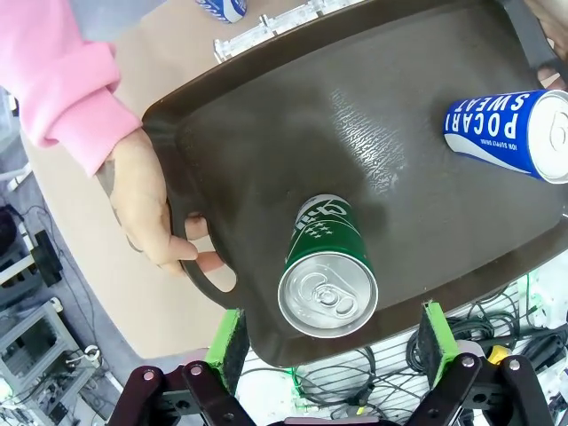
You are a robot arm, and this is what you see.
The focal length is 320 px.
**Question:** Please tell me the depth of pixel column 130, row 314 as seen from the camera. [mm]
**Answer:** About 605 mm.

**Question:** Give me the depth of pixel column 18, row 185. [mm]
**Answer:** About 1563 mm.

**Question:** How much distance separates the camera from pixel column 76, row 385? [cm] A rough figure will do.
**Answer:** About 168 cm.

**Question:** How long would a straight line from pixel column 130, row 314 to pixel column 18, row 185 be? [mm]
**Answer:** About 1741 mm.

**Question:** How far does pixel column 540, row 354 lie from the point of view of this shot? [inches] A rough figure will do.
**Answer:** About 26 in.

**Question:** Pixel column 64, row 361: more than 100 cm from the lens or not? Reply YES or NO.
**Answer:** YES.

